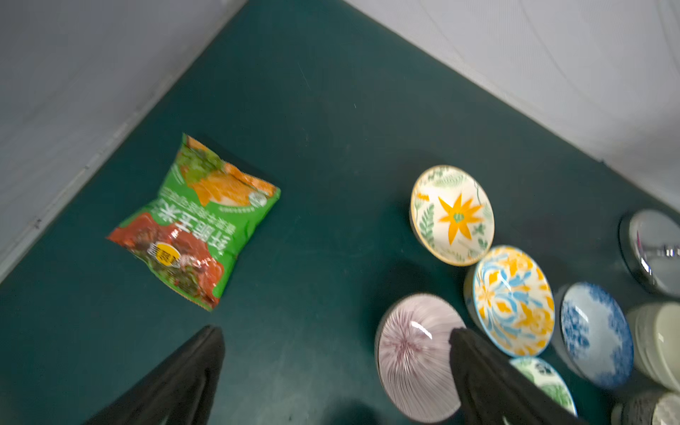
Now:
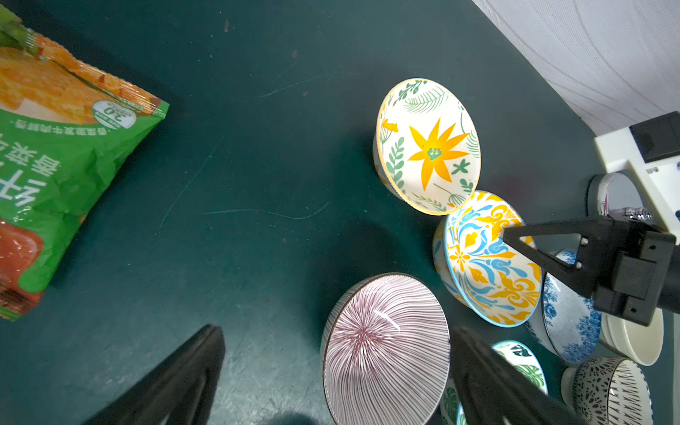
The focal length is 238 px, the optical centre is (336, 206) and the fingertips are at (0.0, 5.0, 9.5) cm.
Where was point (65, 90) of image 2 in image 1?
[237, 189]
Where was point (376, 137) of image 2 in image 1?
[411, 204]
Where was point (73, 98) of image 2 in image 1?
[241, 193]
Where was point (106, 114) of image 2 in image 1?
[254, 200]
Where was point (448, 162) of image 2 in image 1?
[469, 224]
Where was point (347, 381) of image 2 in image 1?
[394, 377]
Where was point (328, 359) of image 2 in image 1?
[380, 359]
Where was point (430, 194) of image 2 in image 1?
[454, 248]
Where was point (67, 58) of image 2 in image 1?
[236, 172]
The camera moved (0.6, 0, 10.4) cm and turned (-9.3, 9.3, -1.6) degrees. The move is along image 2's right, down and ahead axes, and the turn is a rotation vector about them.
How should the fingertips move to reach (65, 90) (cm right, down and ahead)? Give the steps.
Match in image 1: (237, 189)
Lens distortion: small
With the camera's turn undone = (237, 189) rotated by (9.3, -9.3, 1.6) degrees = (185, 142)
Disparity in x = 185 - 65 = 120 px
Pixels from centre = 185 - 336 = -151 px
Depth = (focal length * move right - pixels from centre * move ahead) / disparity = (238 * 0.6 - (-151) * 10.4) / 120 = (142.8 - (-1570.4)) / 120 = 1713.2 / 120 = 14.3 cm
Right of the camera ~ -16.3 cm
Down from the camera ~ -6.5 cm
Offset = (right, down, depth) - fingertips = (-16.3, -6.5, 14.3) - (0.0, 5.0, 9.5) = (-16.3, -11.5, 4.8) cm
Would the fingertips close on that exact spot? no
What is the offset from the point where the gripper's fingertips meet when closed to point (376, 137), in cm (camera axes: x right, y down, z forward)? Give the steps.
Match in image 1: (411, 204)
Lens distortion: small, but non-square pixels can throw off triangulation
Depth by eye ~ 20.4 cm
Right of the camera ~ 3.4 cm
Down from the camera ~ -5.5 cm
Offset = (right, down, depth) - fingertips = (3.4, -5.5, 20.4) - (0.0, 5.0, 9.5) = (3.4, -10.5, 10.9) cm
Would the fingertips close on that exact spot? no
